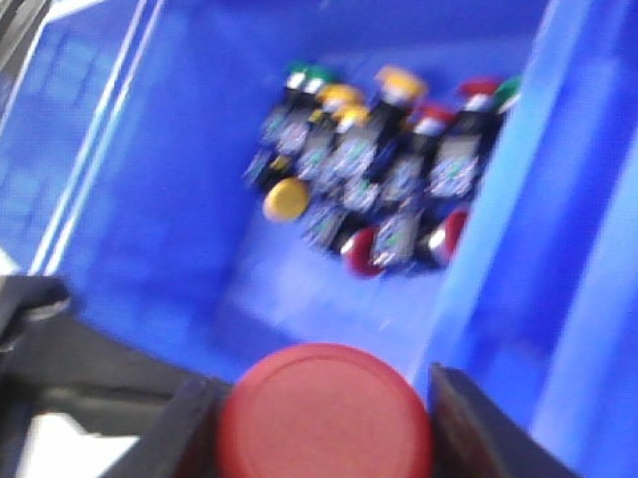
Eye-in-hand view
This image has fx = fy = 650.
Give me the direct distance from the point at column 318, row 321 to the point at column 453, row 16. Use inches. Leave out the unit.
9.8
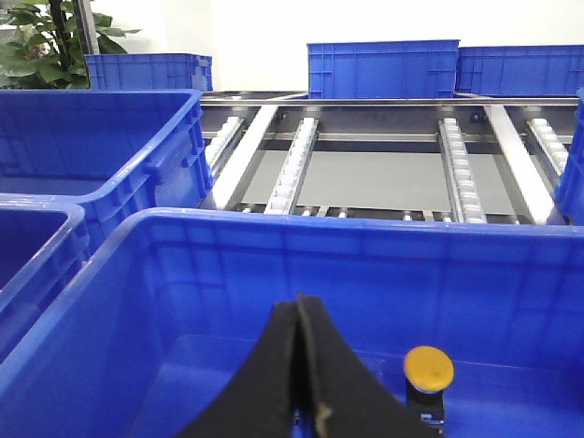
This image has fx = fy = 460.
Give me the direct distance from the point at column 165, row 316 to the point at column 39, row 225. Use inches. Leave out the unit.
6.0
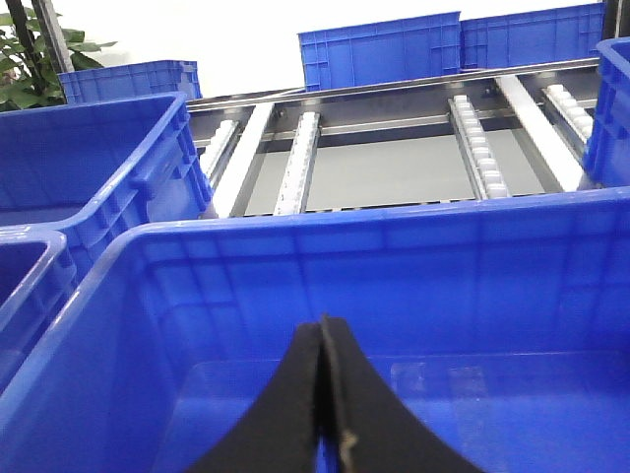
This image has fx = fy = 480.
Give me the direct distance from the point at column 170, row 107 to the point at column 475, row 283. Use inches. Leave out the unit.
17.5
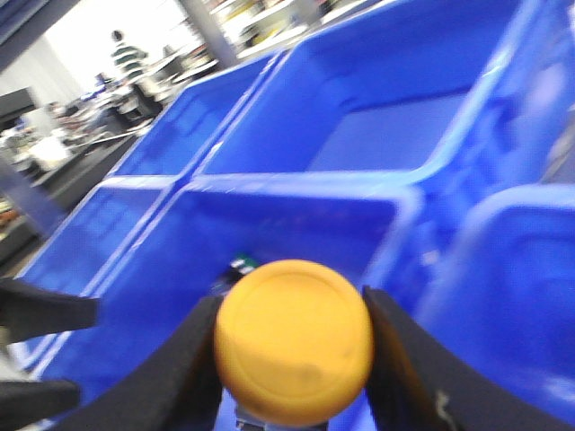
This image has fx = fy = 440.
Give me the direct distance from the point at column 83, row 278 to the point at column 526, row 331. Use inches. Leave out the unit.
34.4
